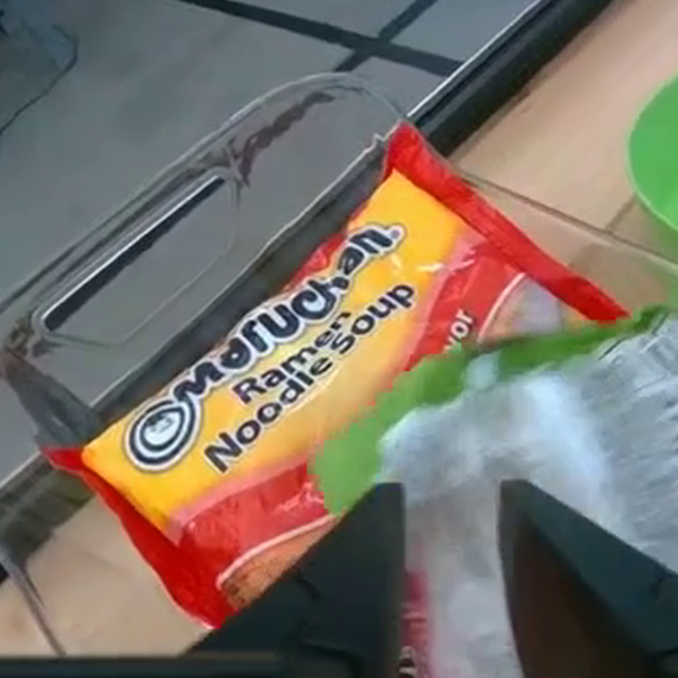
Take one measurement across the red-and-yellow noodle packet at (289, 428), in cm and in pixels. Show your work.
True size: about 13.3 cm
Edges: (148, 561), (508, 224)
Apparent size = sqrt((508 - 148)^2 + (561 - 224)^2) = 493 px
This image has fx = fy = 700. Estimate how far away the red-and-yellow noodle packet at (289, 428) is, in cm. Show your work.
Depth = focal length * true size / apparent size = 700 * 13.3 / 493 = 18.9 cm
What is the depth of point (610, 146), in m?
0.326
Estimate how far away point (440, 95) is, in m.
0.353
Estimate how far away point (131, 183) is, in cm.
209.1
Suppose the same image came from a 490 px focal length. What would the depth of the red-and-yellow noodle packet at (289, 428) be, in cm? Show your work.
Depth = focal length * true size / apparent size = 490 * 13.3 / 493 = 13.2 cm
